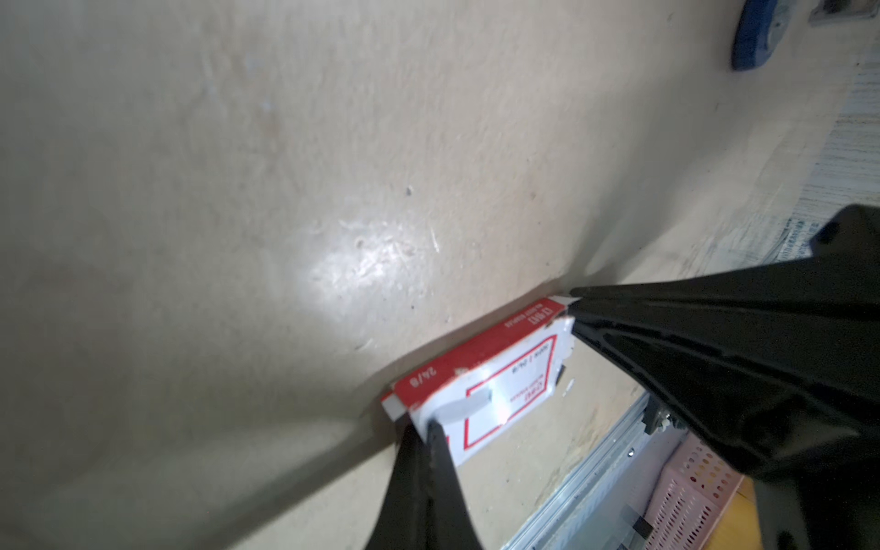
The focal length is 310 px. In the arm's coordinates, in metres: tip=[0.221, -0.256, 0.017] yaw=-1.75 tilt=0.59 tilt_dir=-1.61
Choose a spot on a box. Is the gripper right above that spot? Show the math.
Box: pixel (481, 386)
Going straight down, the gripper lands at: (408, 427)
Gap right in the picture ≈ 0.020 m
Gap up in the picture ≈ 0.014 m
Picture right, in the arm's axes = (cos(yaw), sin(yaw)) = (cos(-1.75), sin(-1.75)) = (-0.178, -0.984)
Picture up, in the arm's axes = (-sin(yaw), cos(yaw)) = (0.984, -0.178)
Move = gap right * picture right + gap up * picture up = 0.020 * (-0.178, -0.984) + 0.014 * (0.984, -0.178) = (0.010, -0.022) m
Goal = tip + move = (0.221, -0.256) + (0.010, -0.022) = (0.231, -0.278) m
Length of the move = sqrt(0.010^2 + (-0.022)^2) = 0.024 m
Lined up (within 0.02 m)? 0.024 >= 0.02, so no
